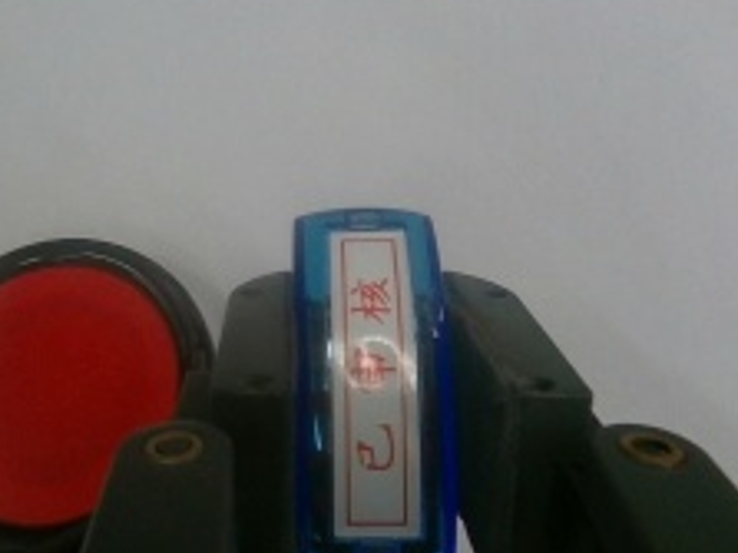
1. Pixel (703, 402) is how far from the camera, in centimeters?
16.0 cm
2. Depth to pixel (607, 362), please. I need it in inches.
6.4 in
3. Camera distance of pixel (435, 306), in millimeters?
92 mm
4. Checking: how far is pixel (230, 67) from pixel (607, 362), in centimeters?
12.0 cm
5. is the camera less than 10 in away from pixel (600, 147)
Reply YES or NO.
YES
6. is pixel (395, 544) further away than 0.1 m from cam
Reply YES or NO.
NO
